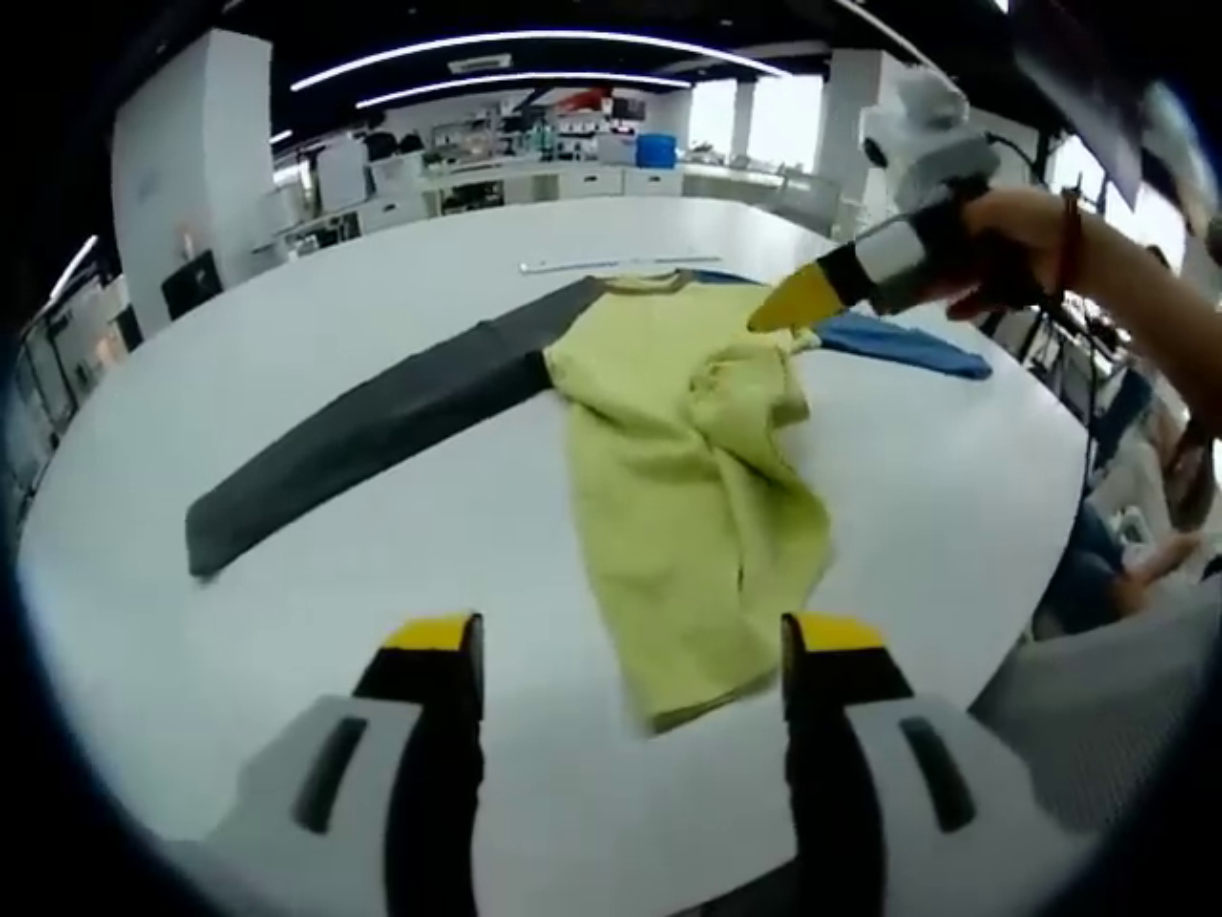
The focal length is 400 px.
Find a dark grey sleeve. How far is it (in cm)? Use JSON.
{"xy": [485, 371], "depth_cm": 28.3}
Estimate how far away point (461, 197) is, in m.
3.86
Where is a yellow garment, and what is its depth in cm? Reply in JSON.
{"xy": [701, 530], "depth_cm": 20.1}
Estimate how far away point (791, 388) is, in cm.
23.5
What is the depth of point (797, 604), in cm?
17.1
